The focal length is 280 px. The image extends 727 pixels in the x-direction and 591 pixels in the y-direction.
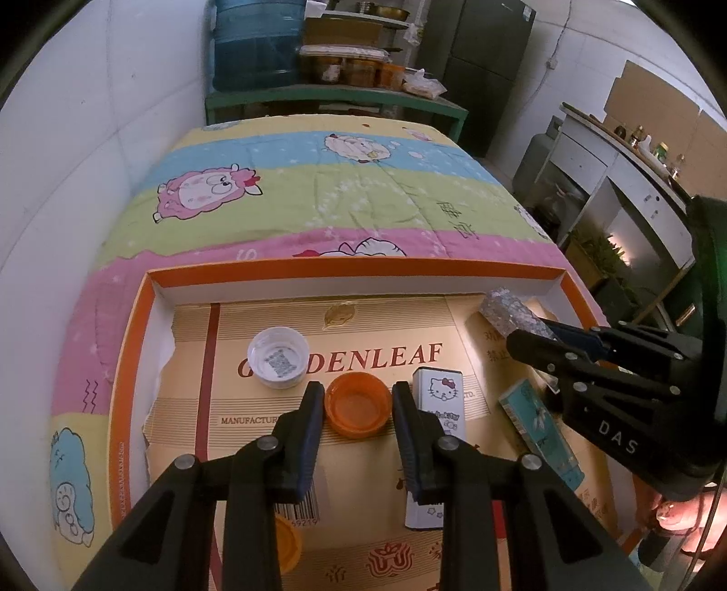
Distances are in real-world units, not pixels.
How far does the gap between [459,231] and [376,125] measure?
315 millimetres

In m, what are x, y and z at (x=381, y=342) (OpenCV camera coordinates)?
(0.012, 0.015, 0.156)

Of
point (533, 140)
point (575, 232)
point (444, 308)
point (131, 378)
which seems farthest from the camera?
point (533, 140)

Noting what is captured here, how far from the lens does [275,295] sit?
6.13 inches

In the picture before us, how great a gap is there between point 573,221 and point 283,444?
149.5 centimetres

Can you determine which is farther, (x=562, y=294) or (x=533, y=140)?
(x=533, y=140)

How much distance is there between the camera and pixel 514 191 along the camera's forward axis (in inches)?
58.05

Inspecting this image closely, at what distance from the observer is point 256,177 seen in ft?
0.817

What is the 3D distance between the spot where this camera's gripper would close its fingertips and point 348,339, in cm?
3.2

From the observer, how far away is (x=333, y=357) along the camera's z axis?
0.145 metres

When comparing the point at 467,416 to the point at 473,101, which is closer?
the point at 467,416

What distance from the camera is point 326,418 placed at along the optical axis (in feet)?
0.389

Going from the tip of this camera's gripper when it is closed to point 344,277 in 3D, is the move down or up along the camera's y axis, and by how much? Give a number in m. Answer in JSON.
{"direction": "up", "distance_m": 0.057}

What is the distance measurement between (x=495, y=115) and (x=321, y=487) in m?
2.321

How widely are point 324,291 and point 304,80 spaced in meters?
0.828

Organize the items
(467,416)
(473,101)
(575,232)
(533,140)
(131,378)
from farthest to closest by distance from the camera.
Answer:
(473,101), (533,140), (575,232), (467,416), (131,378)

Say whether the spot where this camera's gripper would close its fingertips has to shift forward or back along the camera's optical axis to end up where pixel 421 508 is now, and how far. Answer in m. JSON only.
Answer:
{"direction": "back", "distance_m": 0.036}

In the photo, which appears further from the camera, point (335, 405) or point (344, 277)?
point (344, 277)

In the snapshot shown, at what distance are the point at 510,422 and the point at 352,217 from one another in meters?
0.192

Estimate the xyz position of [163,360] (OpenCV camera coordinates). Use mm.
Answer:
(-108, 25, 126)

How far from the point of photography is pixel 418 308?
174mm

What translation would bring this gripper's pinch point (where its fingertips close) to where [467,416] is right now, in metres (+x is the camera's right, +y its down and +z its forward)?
(0.057, 0.018, 0.003)

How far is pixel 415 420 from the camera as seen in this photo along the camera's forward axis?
0.086m

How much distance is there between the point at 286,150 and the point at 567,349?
351 mm

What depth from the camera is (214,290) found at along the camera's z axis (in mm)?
144

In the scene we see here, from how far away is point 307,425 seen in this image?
0.273 ft

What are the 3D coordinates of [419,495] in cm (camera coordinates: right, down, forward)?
(1.5, 4.6, 5.9)
